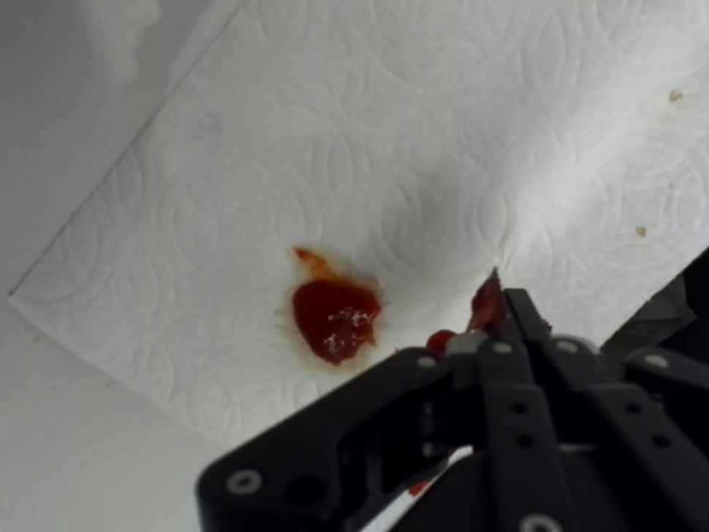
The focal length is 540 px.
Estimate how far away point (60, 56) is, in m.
0.179
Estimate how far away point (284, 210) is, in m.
0.197
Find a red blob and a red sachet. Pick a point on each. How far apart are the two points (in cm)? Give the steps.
Red blob: at (335, 322), depth ≈ 20.7 cm
Red sachet: at (488, 304), depth ≈ 15.4 cm
Offset across the image ≈ 5.1 cm
Depth offset = 20.7 - 15.4 = 5.3 cm
Distance = √(offset across the image² + depth offset²) = √(5.1² + 5.3²) = 7.4 cm
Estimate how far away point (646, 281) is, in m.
0.208
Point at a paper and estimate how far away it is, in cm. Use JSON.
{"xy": [458, 111], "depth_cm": 19.0}
